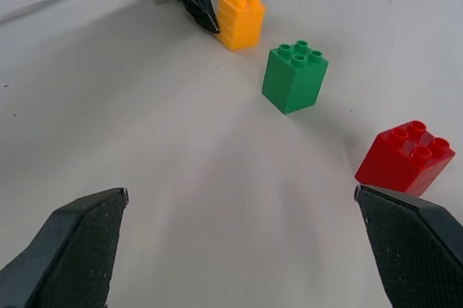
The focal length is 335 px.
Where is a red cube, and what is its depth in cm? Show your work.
Position in the image: (403, 159)
Endpoints: (373, 140), (432, 182)
Apparent size = √((432 - 373)² + (182 - 140)²) = 72 px
Actual size ≈ 4.2 cm
Depth = focal length · actual size / apparent size = 335 · 4.2 / 72 = 19.5 cm
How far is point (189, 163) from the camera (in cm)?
21.4
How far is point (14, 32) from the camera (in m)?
0.304
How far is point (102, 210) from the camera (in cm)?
8.4
